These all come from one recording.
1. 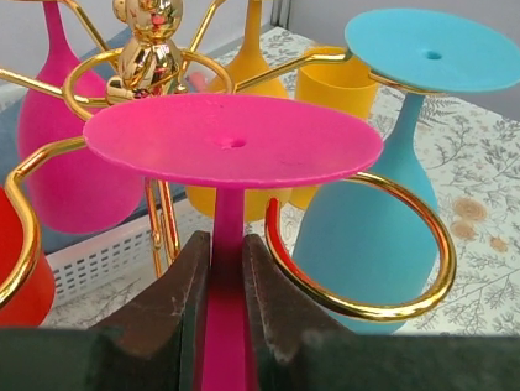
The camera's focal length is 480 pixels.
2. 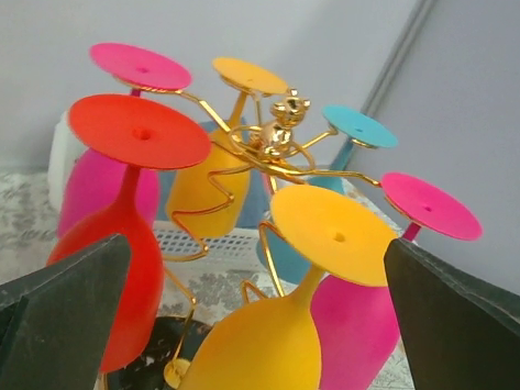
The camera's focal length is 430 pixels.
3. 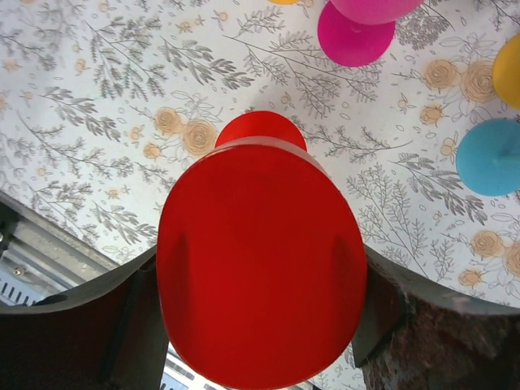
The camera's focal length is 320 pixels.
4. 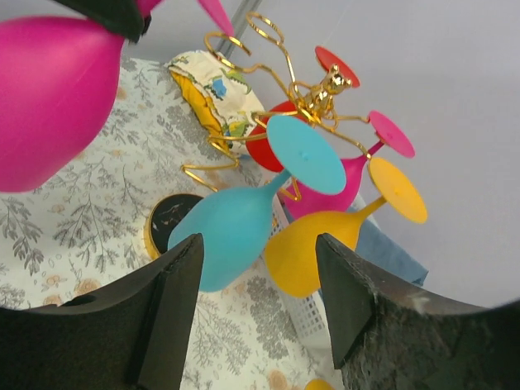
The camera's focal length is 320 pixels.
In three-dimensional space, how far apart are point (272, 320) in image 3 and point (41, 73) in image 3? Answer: 412 mm.
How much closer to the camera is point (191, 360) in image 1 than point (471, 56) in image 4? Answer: 461 mm.
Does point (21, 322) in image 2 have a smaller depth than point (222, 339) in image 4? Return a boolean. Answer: True
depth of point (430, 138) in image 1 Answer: 689 mm.
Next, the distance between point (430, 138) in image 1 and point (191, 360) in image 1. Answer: 662 mm.
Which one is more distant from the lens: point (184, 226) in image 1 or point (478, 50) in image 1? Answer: Point (184, 226) in image 1.
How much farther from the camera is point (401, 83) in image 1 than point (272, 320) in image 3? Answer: 80 mm.
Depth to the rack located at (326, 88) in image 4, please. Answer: 319 mm.
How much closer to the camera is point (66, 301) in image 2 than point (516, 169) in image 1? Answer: 548 mm.
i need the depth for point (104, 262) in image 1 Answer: 411 mm.
